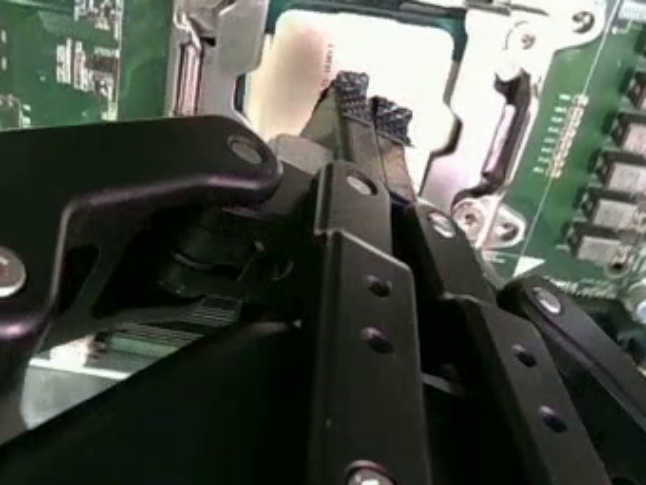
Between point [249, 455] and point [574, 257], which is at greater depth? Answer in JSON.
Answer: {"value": "point [574, 257]"}
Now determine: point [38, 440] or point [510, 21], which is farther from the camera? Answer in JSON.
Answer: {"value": "point [510, 21]"}
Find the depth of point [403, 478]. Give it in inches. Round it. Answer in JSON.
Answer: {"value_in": 3}
